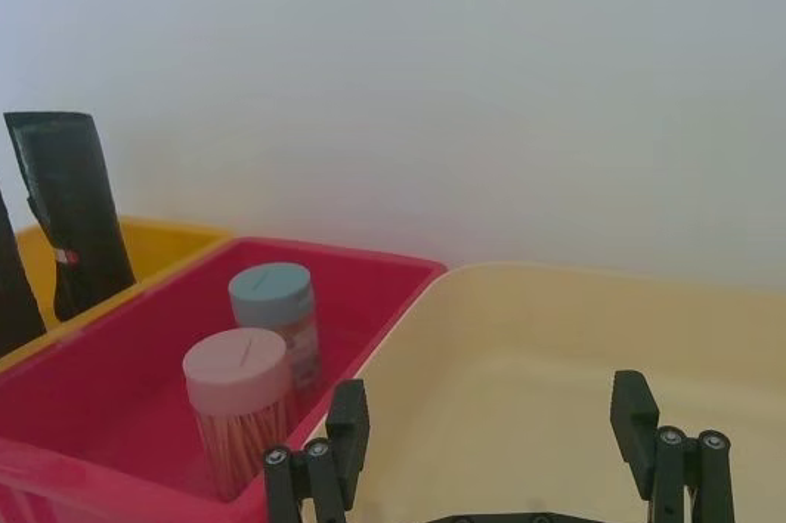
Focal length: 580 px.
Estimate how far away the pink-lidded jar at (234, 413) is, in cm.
26.9
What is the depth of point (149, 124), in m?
0.490
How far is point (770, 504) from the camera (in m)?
0.313
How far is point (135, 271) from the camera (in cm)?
48.5
